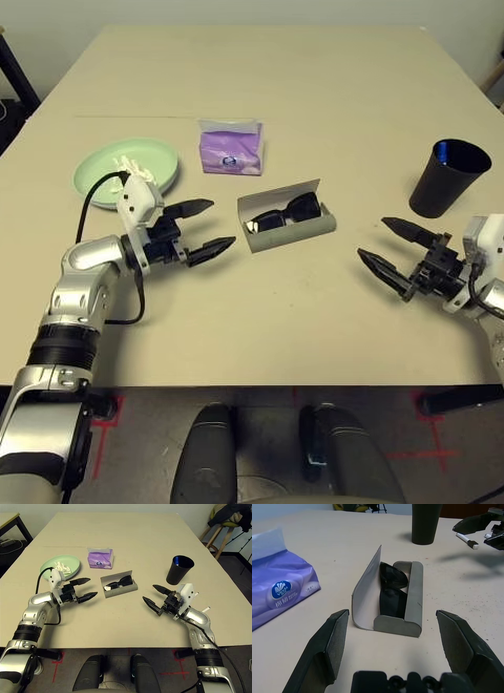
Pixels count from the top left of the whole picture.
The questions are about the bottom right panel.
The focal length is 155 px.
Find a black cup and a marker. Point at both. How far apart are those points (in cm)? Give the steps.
Black cup: at (425, 524), depth ~ 37.6 cm
Marker: at (467, 540), depth ~ 40.2 cm
Offset in the image plane ~ 12.4 cm
Depth offset = 40.2 - 37.6 = 2.6 cm
Straight-line distance = sqrt(offset in the image plane**2 + depth offset**2) = sqrt(12.4**2 + 2.6**2) = 12.7 cm
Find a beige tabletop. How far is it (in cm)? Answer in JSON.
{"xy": [330, 547], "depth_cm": 43.1}
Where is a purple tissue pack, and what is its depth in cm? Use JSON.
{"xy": [279, 588], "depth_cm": 20.6}
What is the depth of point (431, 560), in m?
0.340
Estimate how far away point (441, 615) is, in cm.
11.0
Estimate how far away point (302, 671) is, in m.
0.065
